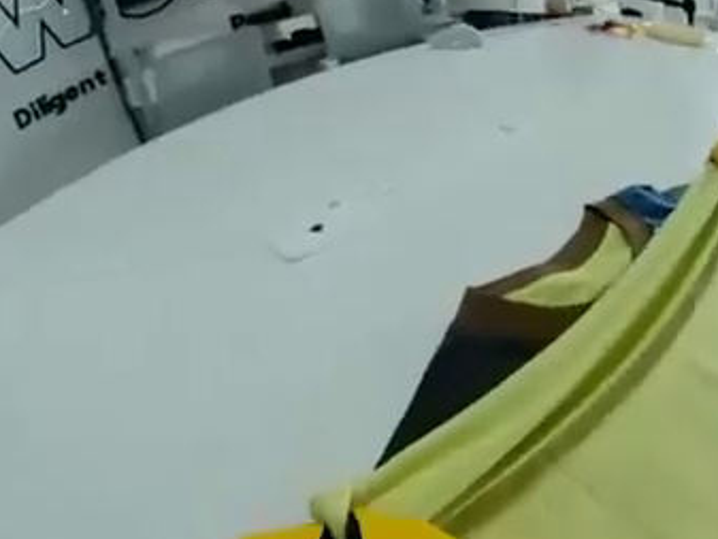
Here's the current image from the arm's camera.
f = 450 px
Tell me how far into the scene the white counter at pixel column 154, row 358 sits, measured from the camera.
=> 22.9 centimeters.
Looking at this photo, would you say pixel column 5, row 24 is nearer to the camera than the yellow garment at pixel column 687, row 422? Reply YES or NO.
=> NO.
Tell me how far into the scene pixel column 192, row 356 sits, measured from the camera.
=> 22.5 centimeters.
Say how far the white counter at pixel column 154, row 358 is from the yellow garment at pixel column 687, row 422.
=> 25.7 centimeters.
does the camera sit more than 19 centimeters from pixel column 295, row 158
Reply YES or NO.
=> YES.
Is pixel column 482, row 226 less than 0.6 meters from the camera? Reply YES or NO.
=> YES.
